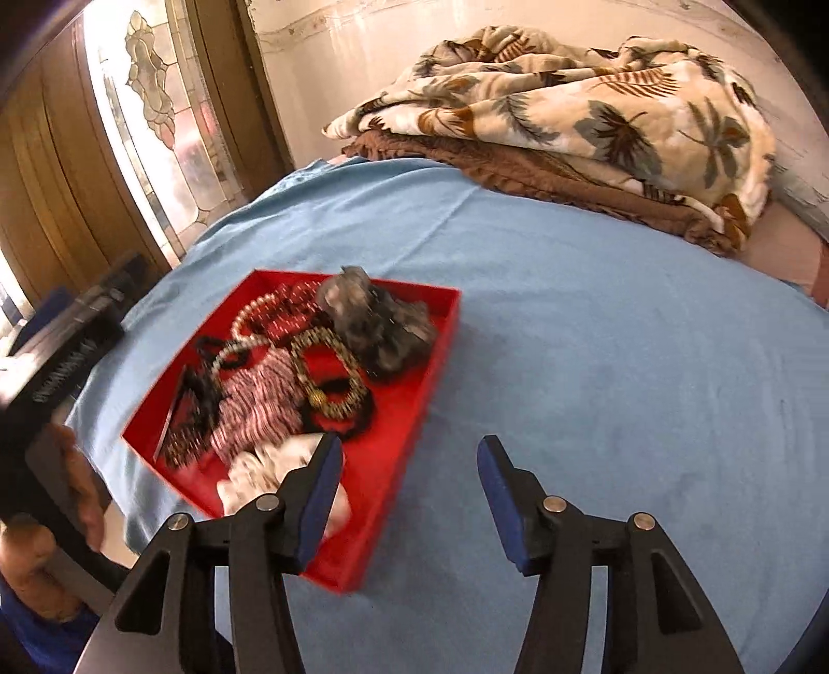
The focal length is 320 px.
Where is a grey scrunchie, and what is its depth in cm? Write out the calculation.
Pixel: (373, 317)
Edge pixels: (342, 267), (415, 365)
Apparent span = √((415 − 342)² + (365 − 267)²) = 122 px
Physical span ≈ 9.4 cm
Distance = focal length × physical span ÷ apparent span = 320 × 9.4 ÷ 122 = 24.7 cm
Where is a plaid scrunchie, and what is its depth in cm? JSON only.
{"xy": [265, 399], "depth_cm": 20.5}
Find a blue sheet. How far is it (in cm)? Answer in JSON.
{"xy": [596, 322], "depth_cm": 26.2}
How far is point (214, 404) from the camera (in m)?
0.209
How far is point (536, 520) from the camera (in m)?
0.071
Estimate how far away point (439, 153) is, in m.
0.523
